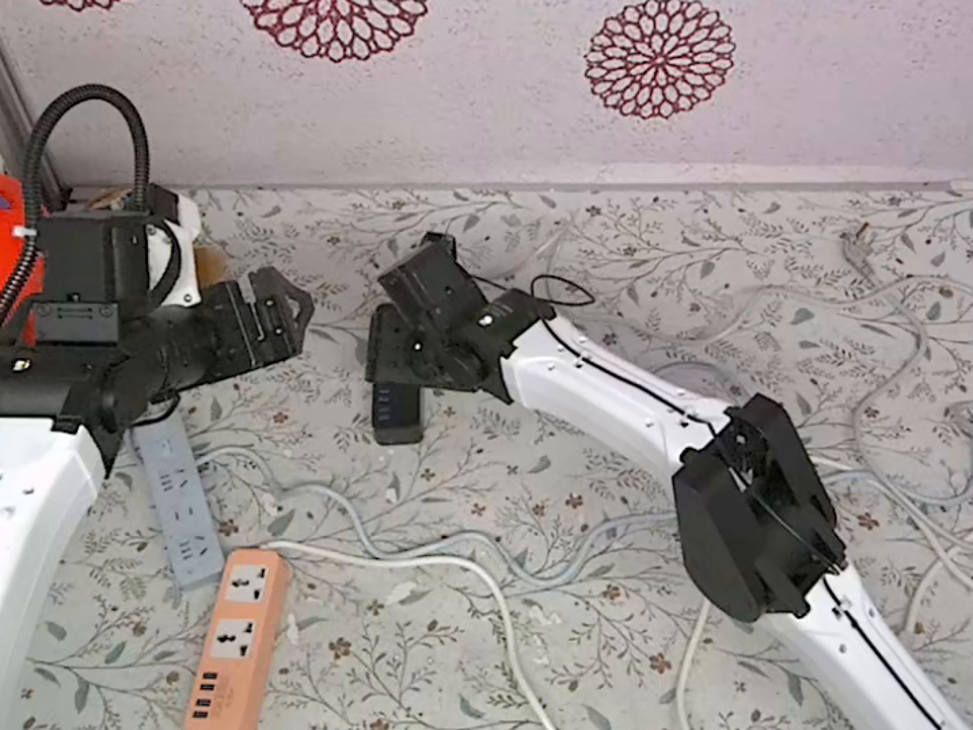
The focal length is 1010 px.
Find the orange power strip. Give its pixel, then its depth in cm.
(228, 689), 83.0 cm
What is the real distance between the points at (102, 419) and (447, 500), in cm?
47.6
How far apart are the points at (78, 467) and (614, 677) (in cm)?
53.4
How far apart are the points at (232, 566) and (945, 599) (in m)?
0.644
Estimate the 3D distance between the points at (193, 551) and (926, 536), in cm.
67.8
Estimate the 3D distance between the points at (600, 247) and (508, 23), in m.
0.277
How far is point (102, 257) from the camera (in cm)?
59.0
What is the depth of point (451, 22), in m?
1.111
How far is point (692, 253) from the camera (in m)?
1.188
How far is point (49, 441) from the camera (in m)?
0.515
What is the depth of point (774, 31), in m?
1.121
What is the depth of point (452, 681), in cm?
86.7
